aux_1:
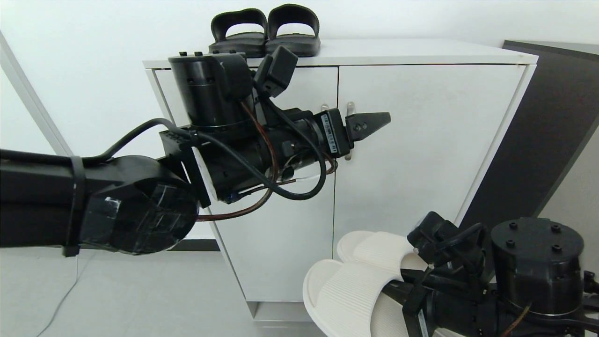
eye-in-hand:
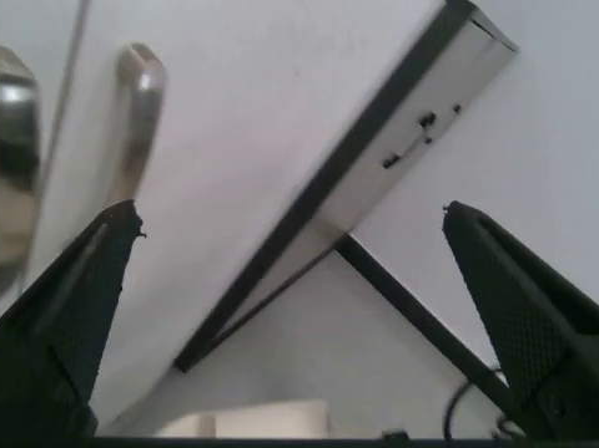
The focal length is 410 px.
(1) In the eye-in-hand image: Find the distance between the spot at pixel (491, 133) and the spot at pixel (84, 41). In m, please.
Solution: 1.101
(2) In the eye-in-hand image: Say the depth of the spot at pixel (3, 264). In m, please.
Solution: 0.144
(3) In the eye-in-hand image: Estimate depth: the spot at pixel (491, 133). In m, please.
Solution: 1.073
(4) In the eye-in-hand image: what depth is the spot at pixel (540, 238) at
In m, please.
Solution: 1.082
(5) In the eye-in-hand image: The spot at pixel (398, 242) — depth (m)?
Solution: 1.284
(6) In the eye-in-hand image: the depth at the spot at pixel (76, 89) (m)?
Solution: 0.143
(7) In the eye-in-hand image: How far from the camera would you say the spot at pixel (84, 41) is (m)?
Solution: 0.135
